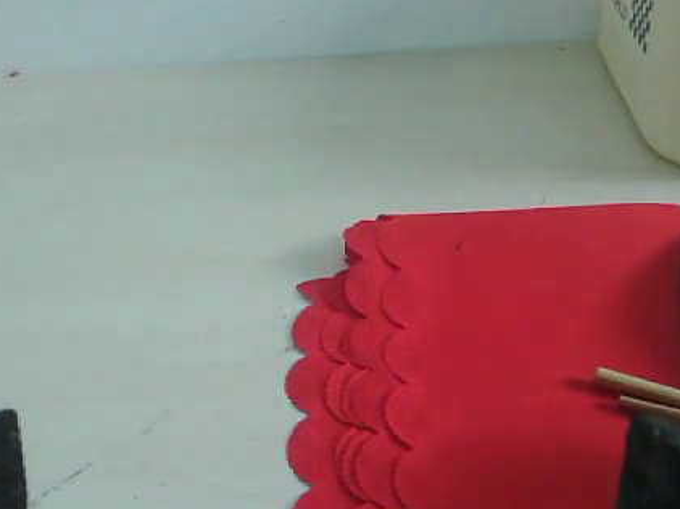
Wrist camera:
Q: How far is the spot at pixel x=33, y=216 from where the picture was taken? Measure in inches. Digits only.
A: 17.4
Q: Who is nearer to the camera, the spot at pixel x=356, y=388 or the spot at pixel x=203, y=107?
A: spot at pixel x=356, y=388
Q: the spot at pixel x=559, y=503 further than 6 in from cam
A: yes
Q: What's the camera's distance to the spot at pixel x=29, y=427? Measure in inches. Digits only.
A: 12.5
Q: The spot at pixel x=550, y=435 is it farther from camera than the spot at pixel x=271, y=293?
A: no
